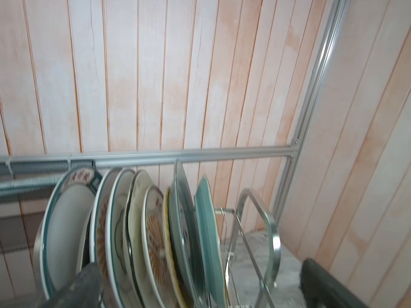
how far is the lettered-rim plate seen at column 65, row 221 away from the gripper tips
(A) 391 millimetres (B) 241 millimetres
(B) 241 millimetres
